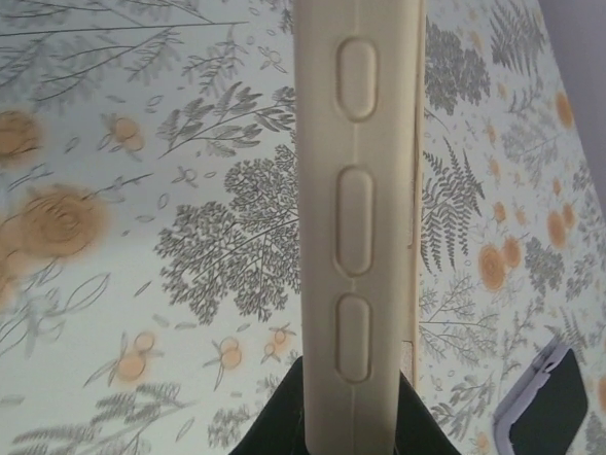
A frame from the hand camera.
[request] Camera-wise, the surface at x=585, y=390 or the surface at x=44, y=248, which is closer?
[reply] The surface at x=44, y=248 is nearer.
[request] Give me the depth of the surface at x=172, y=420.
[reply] Looks like 20.6 cm.
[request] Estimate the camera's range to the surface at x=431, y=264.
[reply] Close to 33.2 cm.
